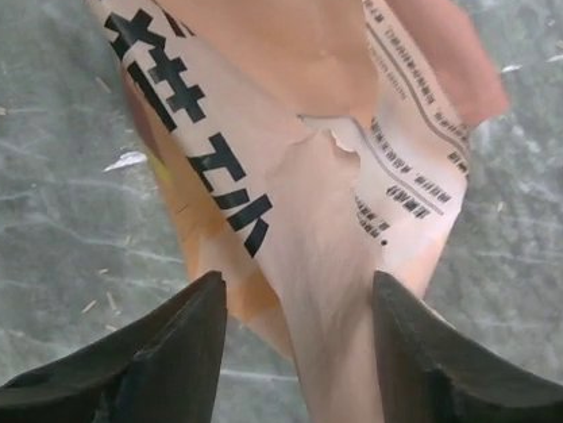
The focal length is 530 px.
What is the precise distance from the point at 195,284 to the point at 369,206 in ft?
0.203

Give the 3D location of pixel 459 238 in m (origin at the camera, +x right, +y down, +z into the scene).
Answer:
(0.090, 0.014, 0.261)

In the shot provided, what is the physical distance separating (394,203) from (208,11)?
0.081m

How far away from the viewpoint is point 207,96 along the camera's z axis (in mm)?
121

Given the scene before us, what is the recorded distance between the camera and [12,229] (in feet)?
0.889

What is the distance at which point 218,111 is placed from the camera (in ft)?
0.399

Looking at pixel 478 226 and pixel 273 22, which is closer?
pixel 273 22

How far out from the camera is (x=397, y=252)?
158 mm

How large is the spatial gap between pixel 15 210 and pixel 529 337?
0.871 ft

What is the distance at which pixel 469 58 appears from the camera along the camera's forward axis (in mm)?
148

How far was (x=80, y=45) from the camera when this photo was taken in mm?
272

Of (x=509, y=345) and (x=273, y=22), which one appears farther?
(x=509, y=345)

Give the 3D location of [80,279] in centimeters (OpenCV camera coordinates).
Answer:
(-9.9, 3.4, 26.9)

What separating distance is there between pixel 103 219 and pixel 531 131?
219mm

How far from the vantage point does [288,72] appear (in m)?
0.166

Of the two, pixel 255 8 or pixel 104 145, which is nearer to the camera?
pixel 255 8

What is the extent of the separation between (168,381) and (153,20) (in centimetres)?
7.9

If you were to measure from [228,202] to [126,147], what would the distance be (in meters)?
0.166

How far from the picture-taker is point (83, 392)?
0.223 ft

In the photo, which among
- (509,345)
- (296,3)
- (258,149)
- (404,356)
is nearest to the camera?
(404,356)

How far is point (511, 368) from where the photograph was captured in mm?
80

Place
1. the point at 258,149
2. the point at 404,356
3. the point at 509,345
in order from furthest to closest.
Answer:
the point at 509,345, the point at 258,149, the point at 404,356

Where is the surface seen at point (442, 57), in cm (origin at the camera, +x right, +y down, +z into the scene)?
(4.6, -4.4, 14.9)
